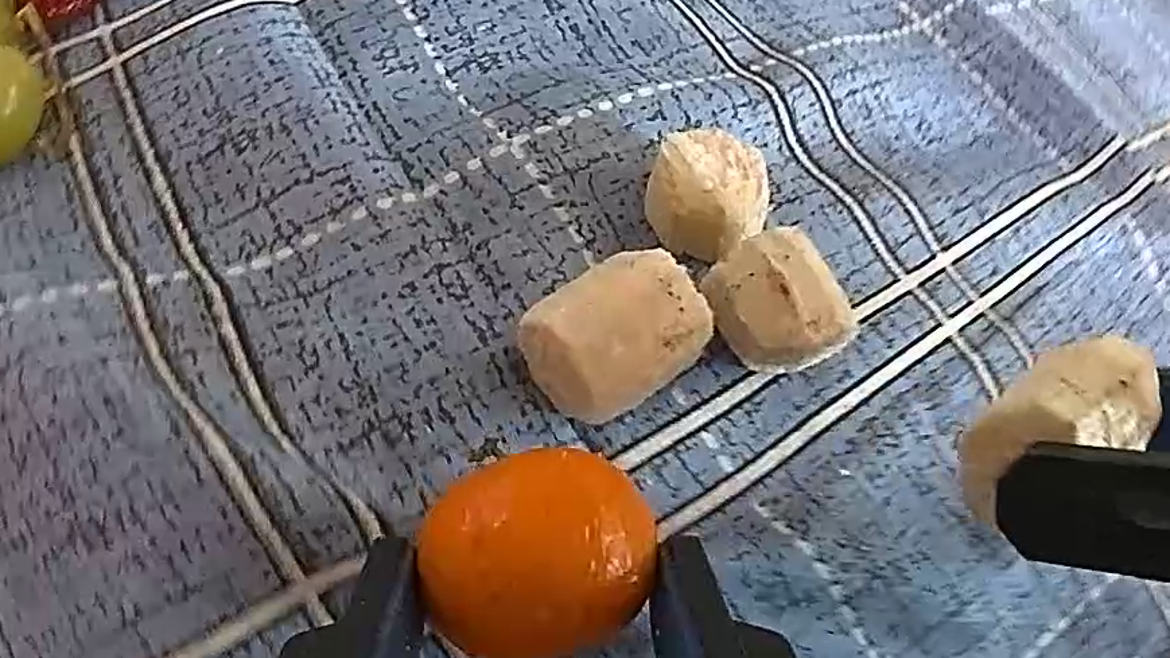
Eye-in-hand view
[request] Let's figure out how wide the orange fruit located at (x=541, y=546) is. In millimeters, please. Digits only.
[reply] 34
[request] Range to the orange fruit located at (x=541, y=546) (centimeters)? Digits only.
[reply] 10.6
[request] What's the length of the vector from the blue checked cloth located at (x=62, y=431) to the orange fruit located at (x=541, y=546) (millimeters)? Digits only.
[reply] 85
